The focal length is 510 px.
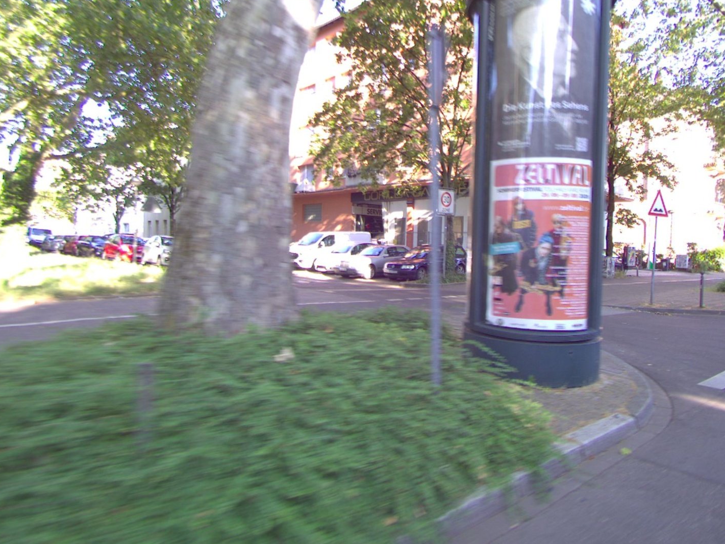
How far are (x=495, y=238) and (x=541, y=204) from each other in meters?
0.58

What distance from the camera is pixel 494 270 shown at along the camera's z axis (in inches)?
212

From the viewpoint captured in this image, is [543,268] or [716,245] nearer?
[543,268]

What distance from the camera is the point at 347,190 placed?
33.4 m

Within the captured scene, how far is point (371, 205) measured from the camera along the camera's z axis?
34.3m

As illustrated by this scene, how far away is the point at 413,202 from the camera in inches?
1152

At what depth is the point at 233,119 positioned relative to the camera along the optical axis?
4.20m

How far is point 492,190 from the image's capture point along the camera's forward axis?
5329 mm

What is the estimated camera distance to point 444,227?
349cm

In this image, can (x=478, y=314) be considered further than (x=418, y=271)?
No

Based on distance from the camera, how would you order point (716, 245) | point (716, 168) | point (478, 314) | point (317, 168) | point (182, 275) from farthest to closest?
point (716, 168), point (716, 245), point (317, 168), point (478, 314), point (182, 275)

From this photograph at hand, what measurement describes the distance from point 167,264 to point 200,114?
1.26 metres

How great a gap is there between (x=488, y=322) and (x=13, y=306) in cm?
872

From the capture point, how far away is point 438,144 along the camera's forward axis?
11.5 feet

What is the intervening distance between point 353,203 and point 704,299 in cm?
2241

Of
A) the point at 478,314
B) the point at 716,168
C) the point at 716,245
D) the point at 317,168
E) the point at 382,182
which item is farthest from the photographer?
the point at 716,168

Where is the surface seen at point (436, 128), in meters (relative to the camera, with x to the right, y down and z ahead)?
(0.53, -0.98, 3.54)

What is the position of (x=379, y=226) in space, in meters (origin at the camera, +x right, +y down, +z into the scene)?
(1.23, -3.15, 36.03)

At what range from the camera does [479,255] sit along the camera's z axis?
5.46 meters

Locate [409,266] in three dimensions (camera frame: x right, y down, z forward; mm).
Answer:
(1903, -230, 20199)

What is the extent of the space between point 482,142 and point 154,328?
3722mm

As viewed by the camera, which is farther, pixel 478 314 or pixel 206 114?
pixel 478 314

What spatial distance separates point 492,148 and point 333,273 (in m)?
17.9
